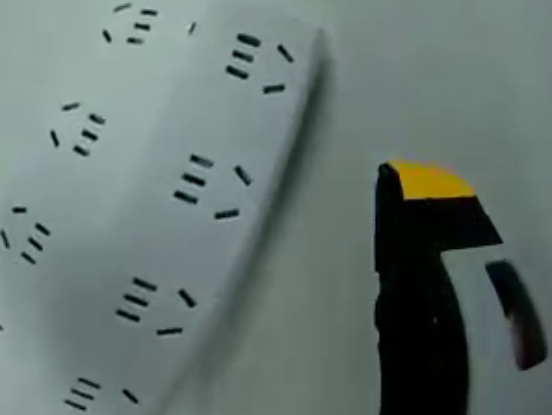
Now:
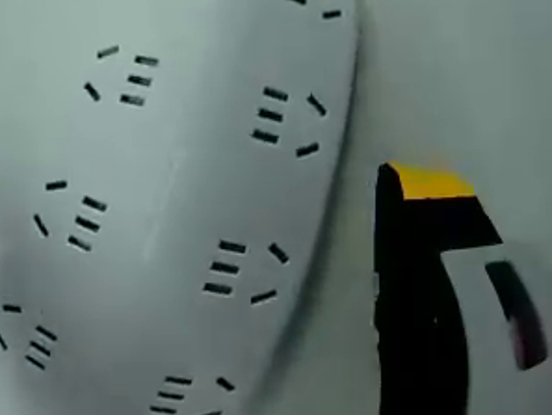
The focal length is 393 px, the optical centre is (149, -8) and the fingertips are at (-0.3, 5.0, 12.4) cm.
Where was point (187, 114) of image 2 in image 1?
[120, 170]
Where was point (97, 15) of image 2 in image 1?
[68, 73]
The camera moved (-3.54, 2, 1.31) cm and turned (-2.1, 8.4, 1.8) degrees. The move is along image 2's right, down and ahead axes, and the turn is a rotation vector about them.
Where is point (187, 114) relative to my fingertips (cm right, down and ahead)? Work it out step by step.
Match in image 1: (120, 170)
Lens distortion: large, but it mostly cancels out here
Without the rotation = (120, 170) rotated by (2.1, -8.4, -1.8) degrees = (67, 158)
Disparity in x = 67 − 187 = -120 px
Pixels from centre = 67 − 149 = -82 px
Depth = (focal length × move right − pixels from centre × move ahead) / disparity = (393 × (-3.54) − (-82) × 1.31) / (-120) = (-1391.22 − (-107.42)) / (-120) = -1283.8 / (-120) = 10.7 cm
Right of the camera ≈ 1.1 cm
Down from the camera ≈ 3.5 cm
From the fingertips = (right, down, depth) − fingertips = (1.1, 3.5, 10.7) − (-0.3, 5.0, 12.4) = (1.4, -1.5, -1.7) cm
Between the fingers? maybe
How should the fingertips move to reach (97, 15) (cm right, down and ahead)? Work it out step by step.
Match in image 1: (68, 73)
Lens distortion: small
Without the rotation = (68, 73) rotated by (2.1, -8.4, -1.8) degrees = (9, 65)
Disparity in x = 9 − 97 = -88 px
Pixels from centre = 9 − 149 = -140 px
Depth = (focal length × move right − pixels from centre × move ahead) / disparity = (393 × (-3.54) − (-140) × 1.31) / (-88) = (-1391.22 − (-183.4)) / (-88) = -1207.82 / (-88) = 13.7 cm
Right of the camera = (x − centre x) × depth / focal length = (97 − 149) × 13.7 / 393 = -1.8 cm
Down from the camera = (y − centre y) × depth / focal length = (15 − (-8)) × 13.7 / 393 = 0.8 cm
From the fingertips = (right, down, depth) − fingertips = (-1.8, 0.8, 13.7) − (-0.3, 5.0, 12.4) = (-1.5, -4.2, 1.3) cm
Between the fingers? no
